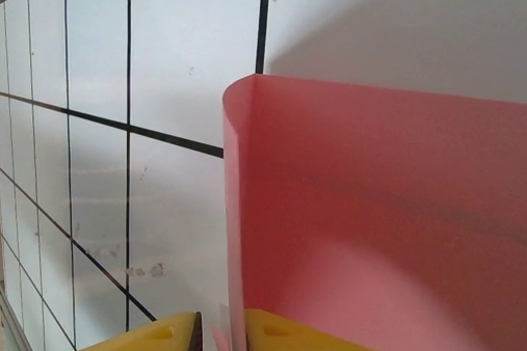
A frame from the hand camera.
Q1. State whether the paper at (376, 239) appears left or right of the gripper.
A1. right

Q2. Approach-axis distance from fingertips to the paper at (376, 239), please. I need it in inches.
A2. 0.9

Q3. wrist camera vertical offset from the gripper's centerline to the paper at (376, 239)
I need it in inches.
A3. 0.4 up

